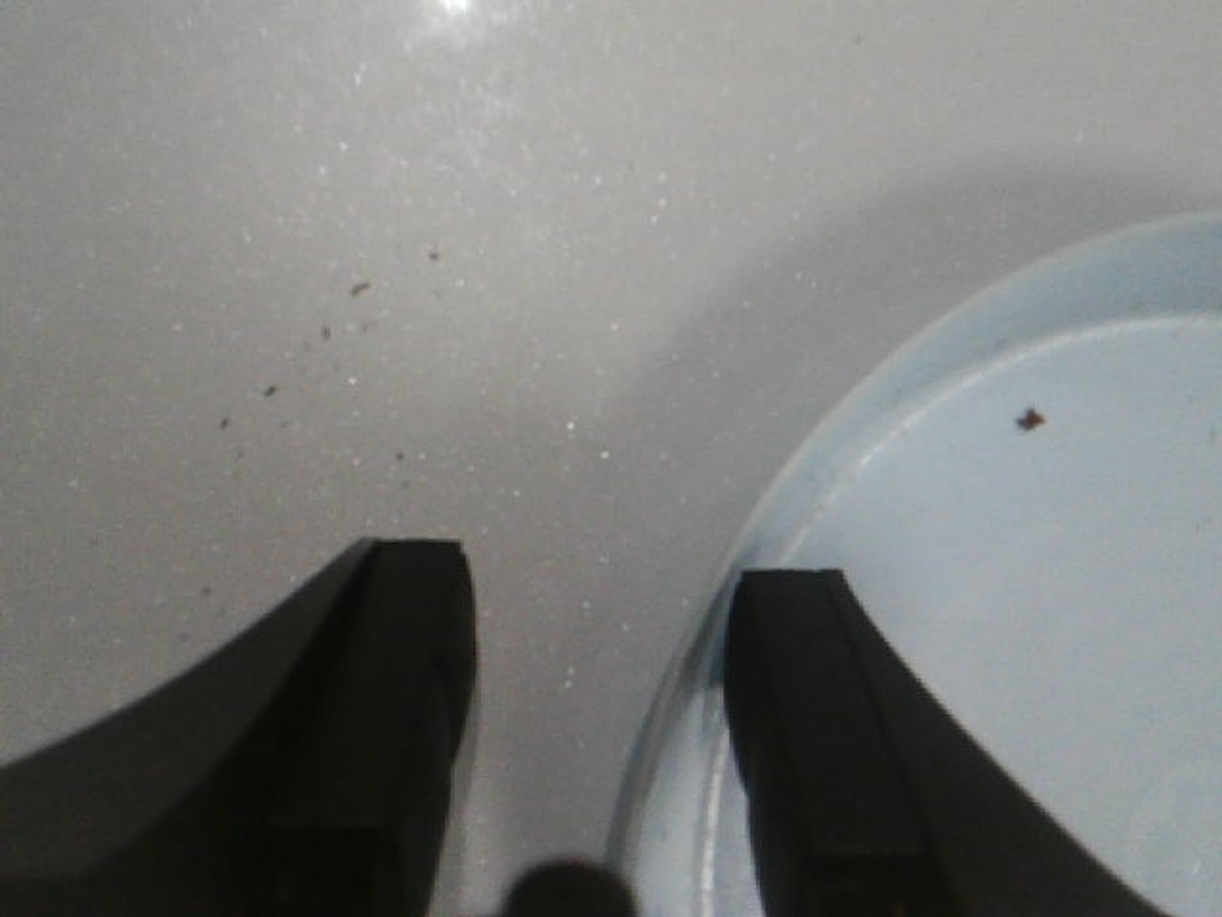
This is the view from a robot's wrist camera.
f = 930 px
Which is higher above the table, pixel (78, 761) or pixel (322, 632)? pixel (78, 761)
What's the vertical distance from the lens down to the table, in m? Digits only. 0.135
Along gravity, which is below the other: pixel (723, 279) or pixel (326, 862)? pixel (723, 279)
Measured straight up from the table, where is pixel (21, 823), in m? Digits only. 0.066
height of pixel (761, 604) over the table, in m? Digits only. 0.030
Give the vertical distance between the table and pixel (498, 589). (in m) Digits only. 0.000
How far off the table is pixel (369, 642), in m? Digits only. 0.035
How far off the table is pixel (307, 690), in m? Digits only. 0.044
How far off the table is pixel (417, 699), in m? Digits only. 0.043
